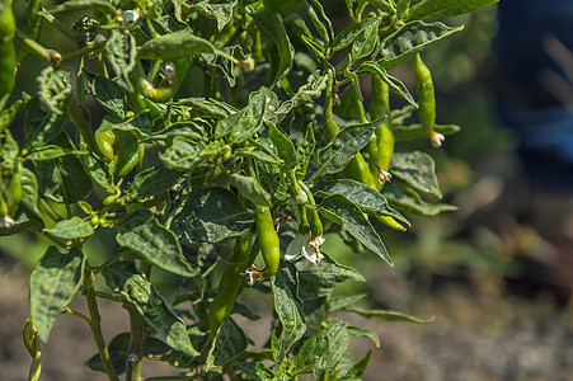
Could you estimate how far the small green pepper at (x=381, y=132) is from the camera in cm? 53.0
Judging by the image, how wide do you think the small green pepper at (x=381, y=132) is in cm? 0.9
I'm curious how long the small green pepper at (x=381, y=132) is. Measure in cm. 5.8
In the actual world, the green leaf at (x=287, y=309) is how far from the white flower at (x=305, y=248) in cm? 3.0
From this vantage point, how far off is the white flower at (x=305, y=248) in cm? 49.3
